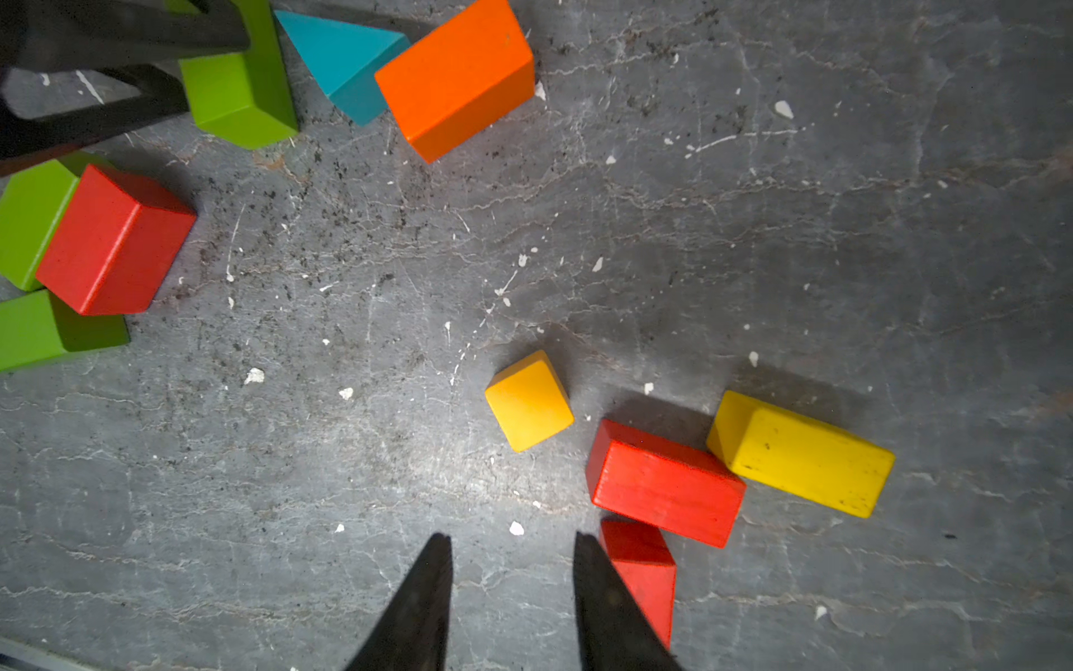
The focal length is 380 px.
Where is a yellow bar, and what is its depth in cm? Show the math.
Pixel: (801, 453)
Edges: (786, 492), (812, 418)
Span in the image = sqrt((812 - 786)**2 + (492 - 418)**2) = 78 px
Real span ~ 3.1 cm
Distance = focal length * real span / span in the image = 380 * 3.1 / 78 = 15.1 cm
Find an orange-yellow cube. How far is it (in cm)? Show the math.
Pixel: (528, 401)
Edges: (496, 419), (562, 384)
Span in the image = sqrt((562 - 496)**2 + (419 - 384)**2) = 75 px
Real span ~ 3.2 cm
Distance = focal length * real span / span in the image = 380 * 3.2 / 75 = 16.2 cm
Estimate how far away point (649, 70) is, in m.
0.17
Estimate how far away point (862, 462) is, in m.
0.15
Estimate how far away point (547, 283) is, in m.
0.18
